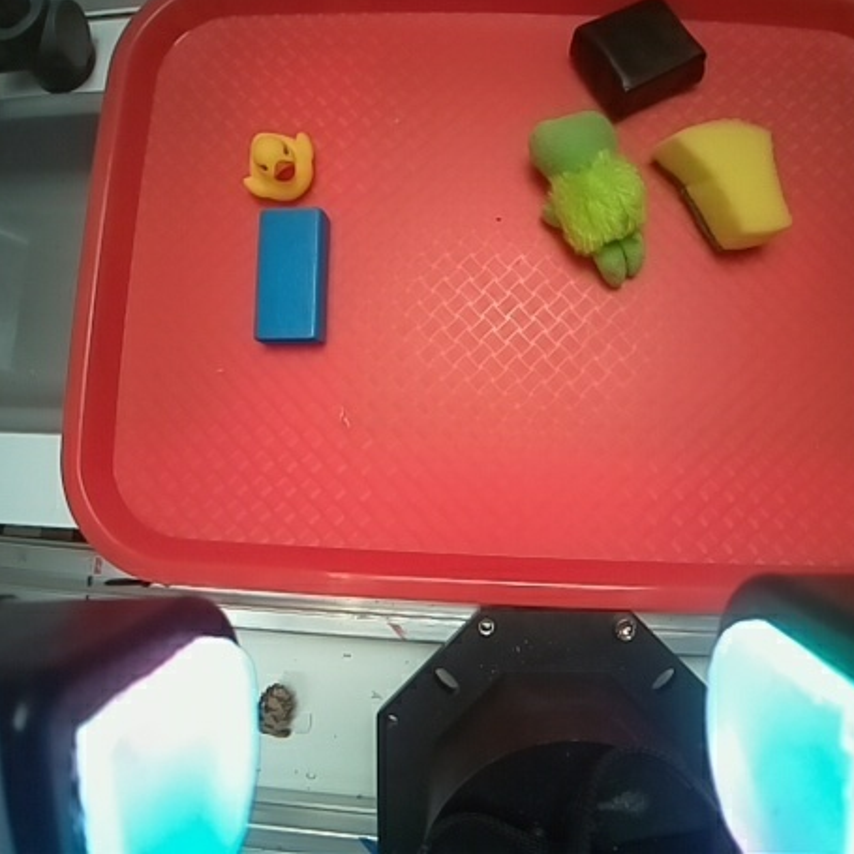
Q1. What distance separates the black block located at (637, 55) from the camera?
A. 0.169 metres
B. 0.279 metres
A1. B.

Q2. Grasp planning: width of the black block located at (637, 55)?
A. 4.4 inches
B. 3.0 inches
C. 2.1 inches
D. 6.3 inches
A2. C.

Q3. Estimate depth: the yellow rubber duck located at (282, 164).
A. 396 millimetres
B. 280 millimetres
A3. B.

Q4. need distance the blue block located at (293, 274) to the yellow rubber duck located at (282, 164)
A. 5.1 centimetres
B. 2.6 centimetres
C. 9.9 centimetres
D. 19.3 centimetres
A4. A.

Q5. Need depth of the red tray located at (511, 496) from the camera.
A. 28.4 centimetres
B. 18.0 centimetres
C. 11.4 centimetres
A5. A.

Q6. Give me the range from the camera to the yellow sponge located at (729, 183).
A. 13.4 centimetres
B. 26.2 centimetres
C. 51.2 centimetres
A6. B.

